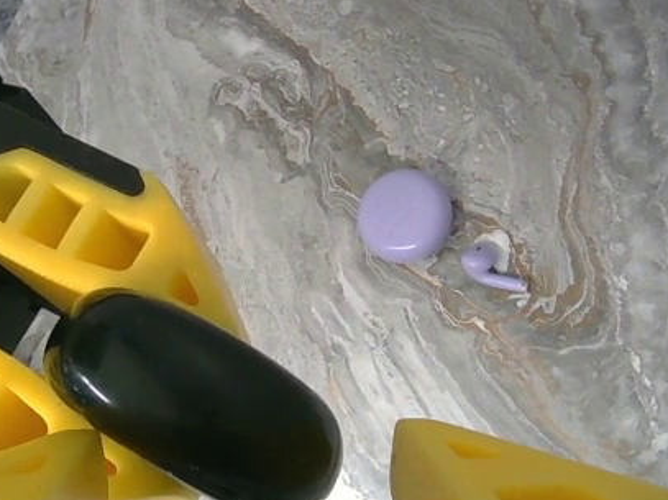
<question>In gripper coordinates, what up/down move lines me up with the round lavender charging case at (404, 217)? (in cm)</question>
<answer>Move the gripper 7.0cm down.</answer>
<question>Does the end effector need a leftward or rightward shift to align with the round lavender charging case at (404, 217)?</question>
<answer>Hmm, right.</answer>
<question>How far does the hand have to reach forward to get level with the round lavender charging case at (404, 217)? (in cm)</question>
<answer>22.3cm or so.</answer>
